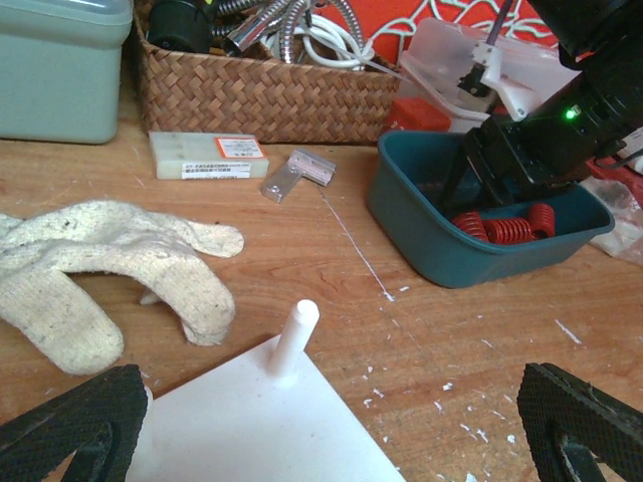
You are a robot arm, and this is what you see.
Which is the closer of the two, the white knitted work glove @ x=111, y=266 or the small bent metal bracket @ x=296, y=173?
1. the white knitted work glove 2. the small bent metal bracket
1.
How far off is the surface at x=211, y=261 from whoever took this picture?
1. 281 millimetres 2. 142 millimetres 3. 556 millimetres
1.
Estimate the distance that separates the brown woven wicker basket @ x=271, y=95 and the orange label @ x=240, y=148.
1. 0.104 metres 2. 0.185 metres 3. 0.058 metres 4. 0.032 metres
3.
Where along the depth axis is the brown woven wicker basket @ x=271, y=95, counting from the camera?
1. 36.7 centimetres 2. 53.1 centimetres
1.
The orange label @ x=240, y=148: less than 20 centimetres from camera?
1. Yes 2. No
2.
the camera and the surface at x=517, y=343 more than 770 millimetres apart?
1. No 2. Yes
1.
